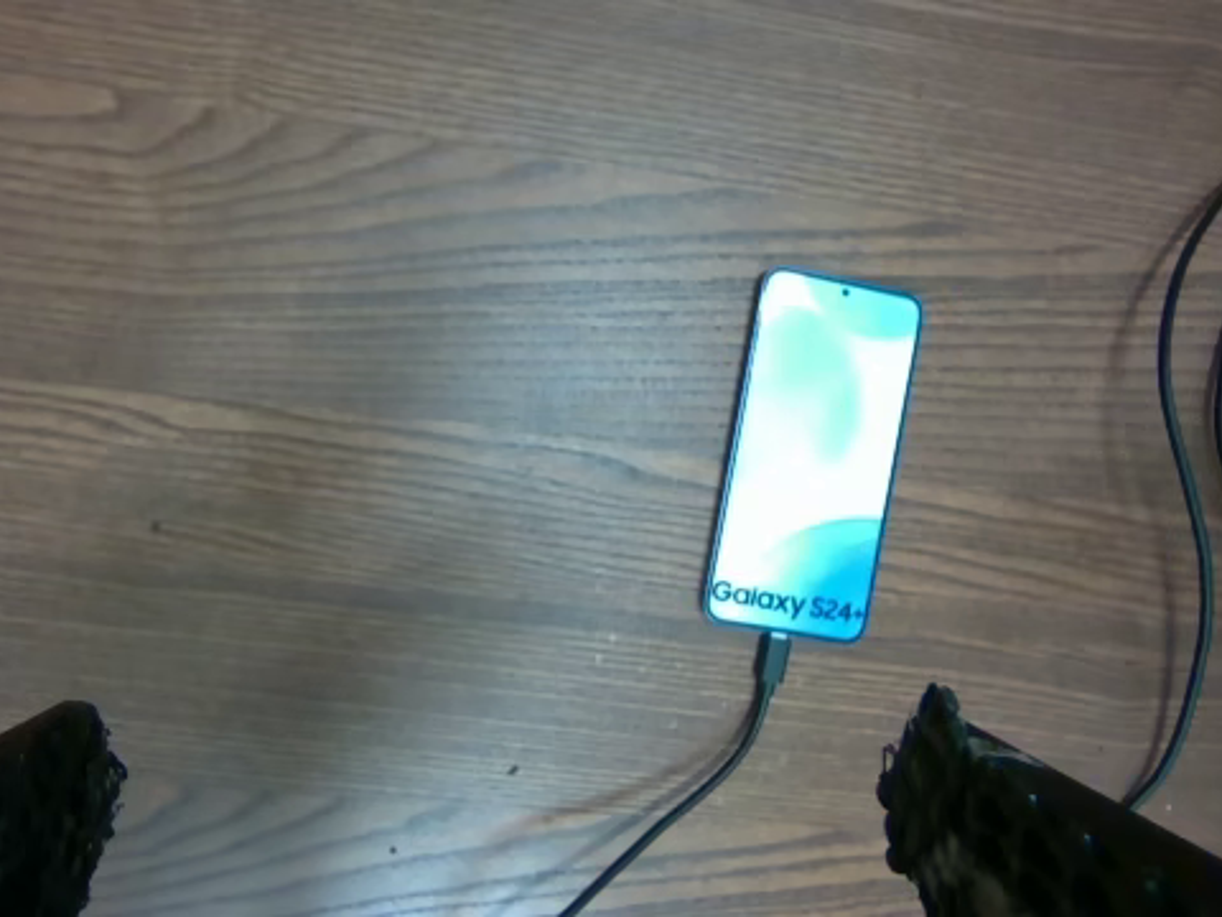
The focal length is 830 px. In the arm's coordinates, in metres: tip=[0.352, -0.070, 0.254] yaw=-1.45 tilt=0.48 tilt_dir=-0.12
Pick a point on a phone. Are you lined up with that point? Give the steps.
Phone: pixel (833, 327)
Going straight down, the gripper lands at: (438, 540)
Error right in the picture ~ 0.171 m
Error up in the picture ~ 0.095 m
Picture right, in the arm's axes = (cos(yaw), sin(yaw)) = (cos(-1.45), sin(-1.45)) = (0.121, -0.993)
Picture up, in the arm's axes = (-sin(yaw), cos(yaw)) = (0.993, 0.121)
Move = error right * picture right + error up * picture up = 0.171 * (0.121, -0.993) + 0.095 * (0.993, 0.121) = (0.115, -0.158) m
Goal = tip + move = (0.352, -0.070) + (0.115, -0.158) = (0.467, -0.228) m
Distance to move = sqrt(0.115**2 + (-0.158)**2) = 0.195 m
Lined up (within 0.02 m)? 0.195 >= 0.02, so no
